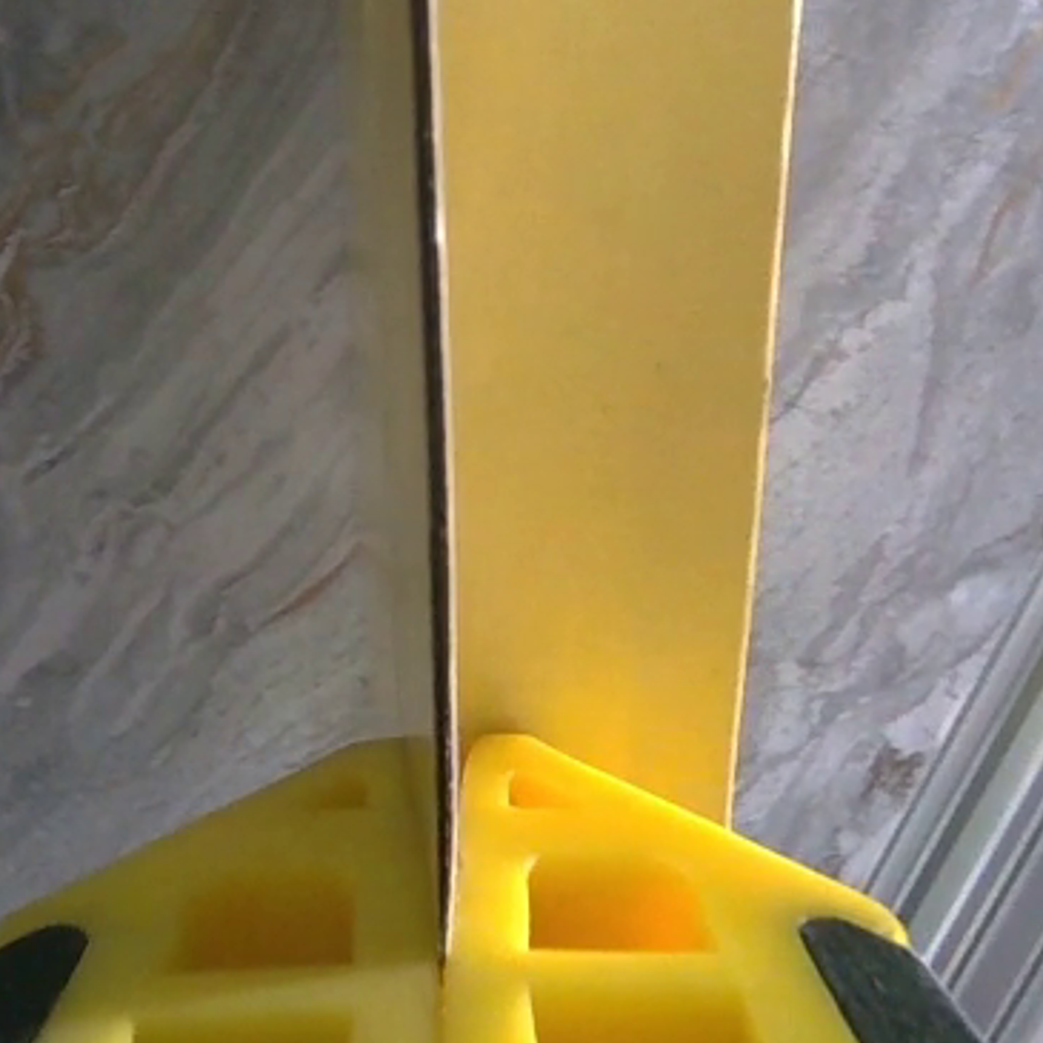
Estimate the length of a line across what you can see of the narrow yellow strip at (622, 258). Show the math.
Physical size ≈ 2.3 cm
Opposite edges: (447, 258), (775, 258)
Apparent size = 775 - 447 = 328 px
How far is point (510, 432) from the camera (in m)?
0.082
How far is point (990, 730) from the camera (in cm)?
30.0
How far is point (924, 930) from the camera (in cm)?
31.5
